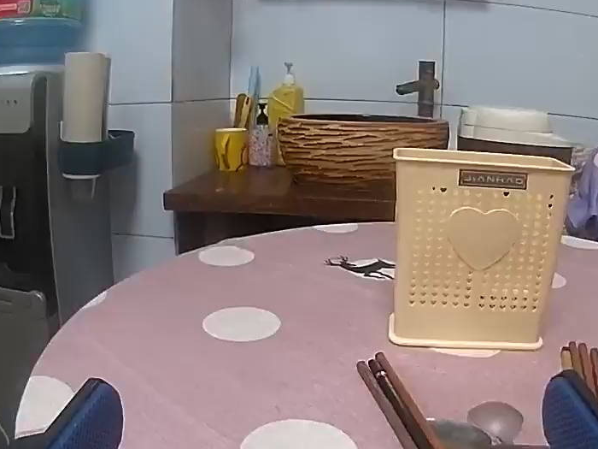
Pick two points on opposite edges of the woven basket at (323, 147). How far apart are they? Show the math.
True size ≈ 13.6 cm
Edge pixels: (362, 183), (364, 115)
Size in pixels = sqrt((364 - 362)^2 + (183 - 115)^2) = 68 px
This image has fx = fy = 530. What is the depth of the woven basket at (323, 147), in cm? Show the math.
Distance from the camera = focal length * true size / size in pixels = 530 * 13.6 / 68 = 106.0 cm
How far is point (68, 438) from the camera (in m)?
0.081
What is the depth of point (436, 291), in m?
0.413
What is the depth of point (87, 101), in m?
0.858
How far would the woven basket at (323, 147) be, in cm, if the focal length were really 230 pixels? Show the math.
Distance from the camera = focal length * true size / size in pixels = 230 * 13.6 / 68 = 46.0 cm
